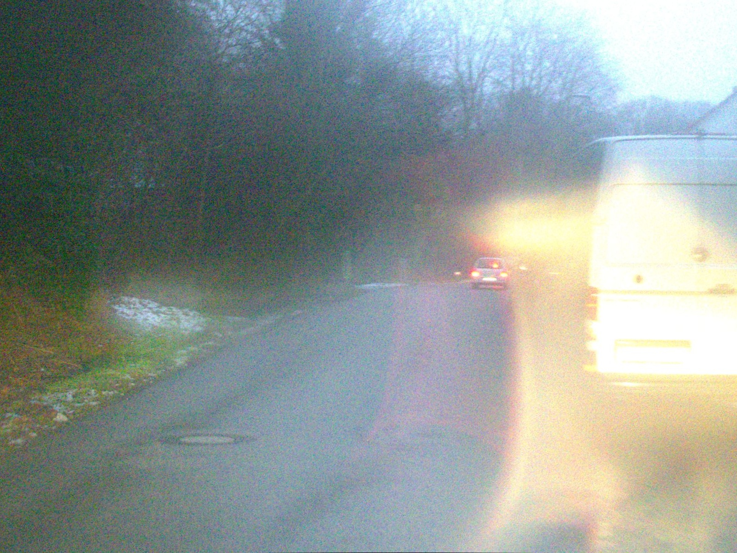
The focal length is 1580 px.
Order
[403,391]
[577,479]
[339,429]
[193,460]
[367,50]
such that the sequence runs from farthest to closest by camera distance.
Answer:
[367,50] > [403,391] > [339,429] > [193,460] > [577,479]

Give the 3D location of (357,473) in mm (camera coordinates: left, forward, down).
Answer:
(80, 11070, 1373)

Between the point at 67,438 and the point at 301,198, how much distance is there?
114 feet

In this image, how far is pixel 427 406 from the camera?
50.8 feet

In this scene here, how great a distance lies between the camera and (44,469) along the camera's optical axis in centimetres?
1102

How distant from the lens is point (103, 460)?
11.5m

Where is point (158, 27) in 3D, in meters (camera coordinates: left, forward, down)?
(2.35, 17.73, -2.77)

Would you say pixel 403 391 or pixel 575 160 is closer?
pixel 575 160

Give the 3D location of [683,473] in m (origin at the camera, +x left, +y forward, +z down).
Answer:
(-2.55, 12.75, 1.59)

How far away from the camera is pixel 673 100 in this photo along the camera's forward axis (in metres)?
12.8

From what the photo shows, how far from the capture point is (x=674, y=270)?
12839mm

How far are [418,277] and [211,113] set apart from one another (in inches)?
1556

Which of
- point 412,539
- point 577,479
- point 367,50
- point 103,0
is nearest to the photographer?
point 412,539

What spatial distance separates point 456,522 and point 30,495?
276cm

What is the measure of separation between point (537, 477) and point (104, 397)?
20.7 ft

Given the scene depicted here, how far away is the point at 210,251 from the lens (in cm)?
3541

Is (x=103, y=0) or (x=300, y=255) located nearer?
(x=103, y=0)

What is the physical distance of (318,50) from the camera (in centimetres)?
4509

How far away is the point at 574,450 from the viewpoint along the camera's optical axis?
40.8 feet

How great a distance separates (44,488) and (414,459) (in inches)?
110

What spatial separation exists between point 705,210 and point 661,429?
181 cm

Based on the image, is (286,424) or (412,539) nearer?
(412,539)

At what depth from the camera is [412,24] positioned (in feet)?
161
